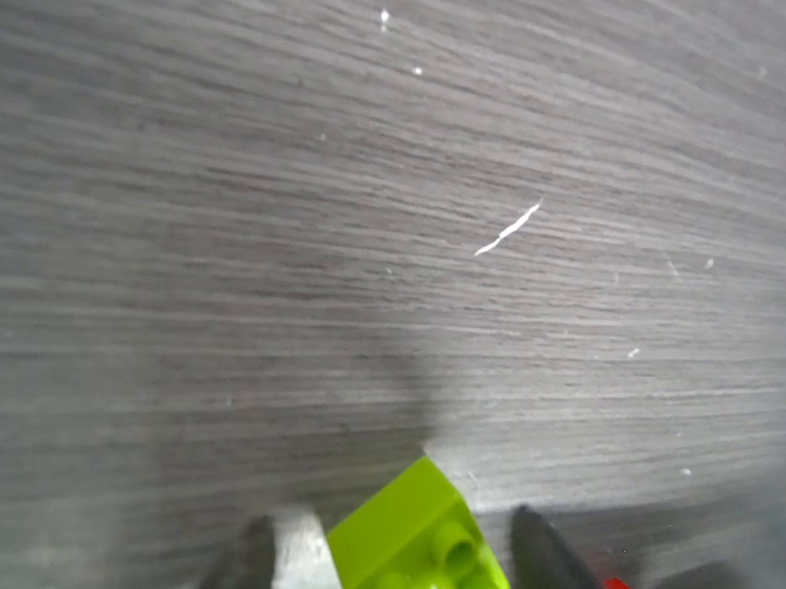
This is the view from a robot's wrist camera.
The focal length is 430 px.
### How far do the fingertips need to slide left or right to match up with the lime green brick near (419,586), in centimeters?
0.6 right

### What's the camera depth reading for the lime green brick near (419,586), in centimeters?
9.2

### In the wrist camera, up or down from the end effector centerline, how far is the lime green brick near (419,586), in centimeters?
0.5 down

